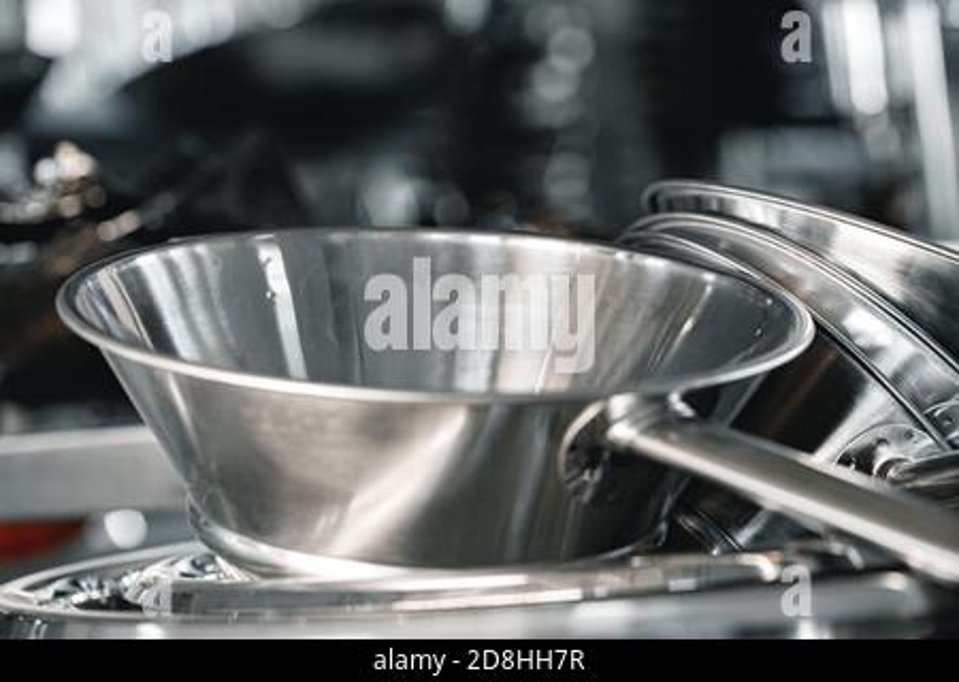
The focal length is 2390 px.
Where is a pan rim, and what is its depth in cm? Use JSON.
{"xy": [401, 393], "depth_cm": 66.0}
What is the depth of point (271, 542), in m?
0.714
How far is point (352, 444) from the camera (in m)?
0.675
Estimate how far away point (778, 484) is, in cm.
65.5
